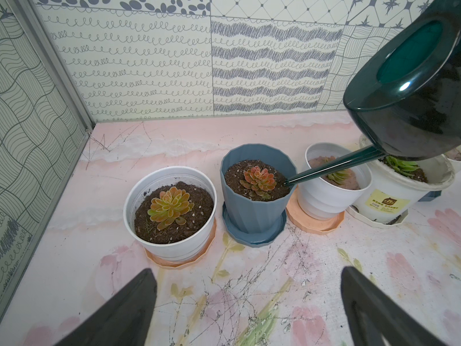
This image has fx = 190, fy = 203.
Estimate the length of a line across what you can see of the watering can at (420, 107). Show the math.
Actual size ≈ 14.3 cm
Edge pixels: (373, 55), (456, 146)
Size in the image = √((456 − 373)² + (146 − 55)²) = 123 px
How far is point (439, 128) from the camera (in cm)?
21.5
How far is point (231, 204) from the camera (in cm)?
32.6
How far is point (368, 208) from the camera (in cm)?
41.6
